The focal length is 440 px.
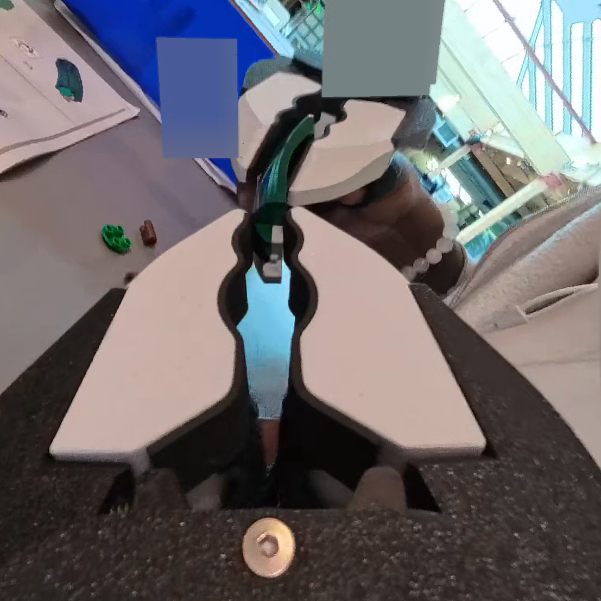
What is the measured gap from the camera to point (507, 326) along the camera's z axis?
253 mm

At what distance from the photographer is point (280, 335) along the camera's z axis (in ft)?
0.992

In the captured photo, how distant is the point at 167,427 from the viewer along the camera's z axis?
6.9cm

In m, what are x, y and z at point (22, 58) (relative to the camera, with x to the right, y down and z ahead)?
(-0.169, -0.147, 0.236)

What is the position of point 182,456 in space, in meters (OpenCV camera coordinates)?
(-0.019, 0.023, 0.070)

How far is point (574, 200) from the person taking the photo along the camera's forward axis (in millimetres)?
300

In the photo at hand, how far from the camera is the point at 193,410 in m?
0.071

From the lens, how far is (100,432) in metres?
0.067

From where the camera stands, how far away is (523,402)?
2.97 inches

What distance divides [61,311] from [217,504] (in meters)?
0.091

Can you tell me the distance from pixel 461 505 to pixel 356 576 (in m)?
0.018

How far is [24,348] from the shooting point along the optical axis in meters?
0.140

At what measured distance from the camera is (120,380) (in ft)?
0.245

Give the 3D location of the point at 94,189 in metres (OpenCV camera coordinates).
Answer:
(-0.112, -0.061, 0.223)
